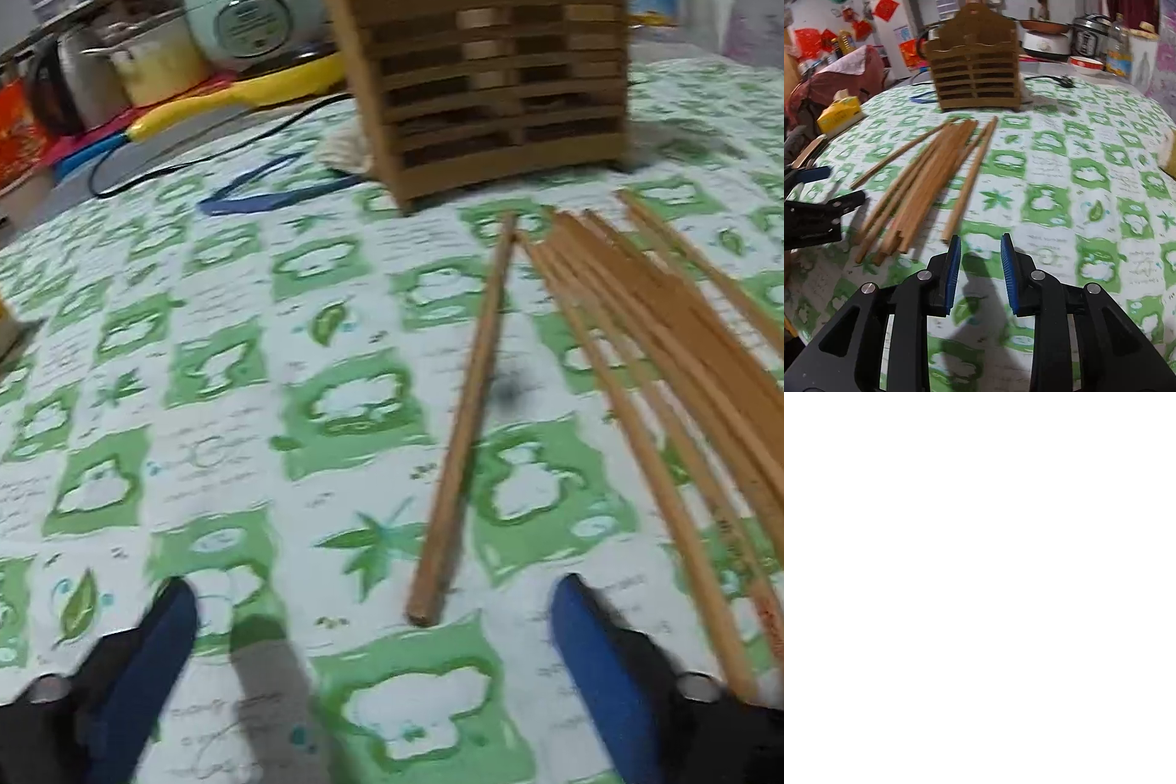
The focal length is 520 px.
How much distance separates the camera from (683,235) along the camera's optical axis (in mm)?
207

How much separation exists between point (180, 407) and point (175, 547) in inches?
2.36

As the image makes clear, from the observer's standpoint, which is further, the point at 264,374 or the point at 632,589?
the point at 264,374

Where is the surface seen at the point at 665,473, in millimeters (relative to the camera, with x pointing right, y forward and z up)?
(75, 128, -21)

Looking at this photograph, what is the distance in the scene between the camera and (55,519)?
0.156 m

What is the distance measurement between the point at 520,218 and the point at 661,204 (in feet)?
0.251

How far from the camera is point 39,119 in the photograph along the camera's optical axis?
674 millimetres

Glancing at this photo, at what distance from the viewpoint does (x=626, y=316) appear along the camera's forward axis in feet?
0.568

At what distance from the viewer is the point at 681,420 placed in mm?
141

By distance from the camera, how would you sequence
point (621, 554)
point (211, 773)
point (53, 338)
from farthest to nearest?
point (53, 338)
point (621, 554)
point (211, 773)

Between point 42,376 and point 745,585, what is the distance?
0.298 metres

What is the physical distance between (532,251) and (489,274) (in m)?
0.024

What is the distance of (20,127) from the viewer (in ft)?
4.177

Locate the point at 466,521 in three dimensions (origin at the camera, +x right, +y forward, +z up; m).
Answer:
(0.020, 0.133, -0.034)

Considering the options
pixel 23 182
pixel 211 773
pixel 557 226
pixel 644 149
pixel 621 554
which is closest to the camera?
pixel 211 773

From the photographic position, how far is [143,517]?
5.93 inches

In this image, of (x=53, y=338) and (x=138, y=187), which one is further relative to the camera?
(x=138, y=187)

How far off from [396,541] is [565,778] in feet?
0.241

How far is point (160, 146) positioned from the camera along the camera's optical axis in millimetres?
499

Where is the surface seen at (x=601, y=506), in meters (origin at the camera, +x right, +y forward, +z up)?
(0.056, 0.129, -0.029)

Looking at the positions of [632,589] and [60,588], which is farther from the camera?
[60,588]

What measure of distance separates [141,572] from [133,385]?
0.090 metres

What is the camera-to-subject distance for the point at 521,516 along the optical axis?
0.131 meters
